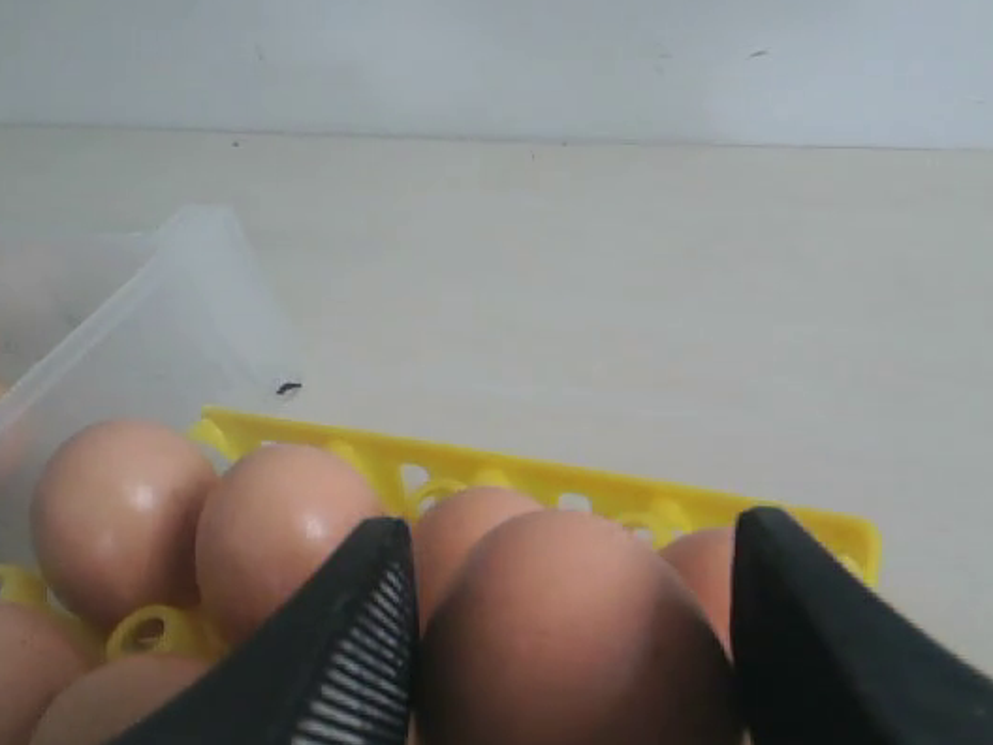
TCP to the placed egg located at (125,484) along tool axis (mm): 82
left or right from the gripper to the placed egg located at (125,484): left
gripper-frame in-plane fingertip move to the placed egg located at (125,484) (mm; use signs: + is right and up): [-97, -32]
